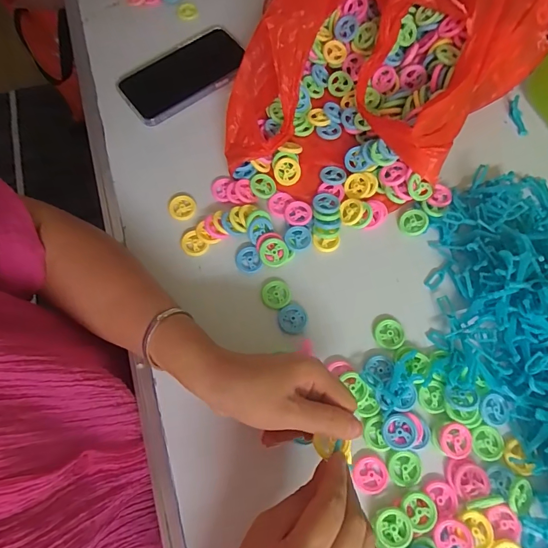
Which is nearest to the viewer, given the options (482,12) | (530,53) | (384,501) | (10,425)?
(10,425)

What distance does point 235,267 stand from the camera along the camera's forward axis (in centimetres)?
40.4

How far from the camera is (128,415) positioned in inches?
13.38

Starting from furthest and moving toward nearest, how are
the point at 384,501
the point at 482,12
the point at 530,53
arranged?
the point at 530,53 → the point at 482,12 → the point at 384,501

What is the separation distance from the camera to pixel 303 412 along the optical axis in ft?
0.898

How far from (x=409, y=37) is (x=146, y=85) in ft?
1.060

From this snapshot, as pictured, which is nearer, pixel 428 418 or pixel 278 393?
pixel 278 393

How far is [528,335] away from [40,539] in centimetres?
40.9

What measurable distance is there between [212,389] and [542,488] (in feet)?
0.971

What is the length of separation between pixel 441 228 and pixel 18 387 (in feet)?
1.321

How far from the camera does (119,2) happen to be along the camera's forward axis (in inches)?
22.47

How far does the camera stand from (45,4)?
0.868 m

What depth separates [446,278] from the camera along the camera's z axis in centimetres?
39.2

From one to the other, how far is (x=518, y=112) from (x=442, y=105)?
0.168 m

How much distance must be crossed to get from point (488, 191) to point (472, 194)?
0.015 metres

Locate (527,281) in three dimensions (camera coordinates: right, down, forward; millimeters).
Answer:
(226, 7, 335)

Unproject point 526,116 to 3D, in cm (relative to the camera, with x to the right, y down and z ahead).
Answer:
(30.1, -18.8, 45.6)

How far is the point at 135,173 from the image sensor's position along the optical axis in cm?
46.5

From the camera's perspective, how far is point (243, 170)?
1.429 ft

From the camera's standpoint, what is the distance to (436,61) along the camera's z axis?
421mm

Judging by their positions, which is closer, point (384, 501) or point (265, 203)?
point (384, 501)

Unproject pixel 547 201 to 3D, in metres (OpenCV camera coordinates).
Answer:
(0.301, -0.080, 0.416)

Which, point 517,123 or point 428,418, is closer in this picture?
point 428,418
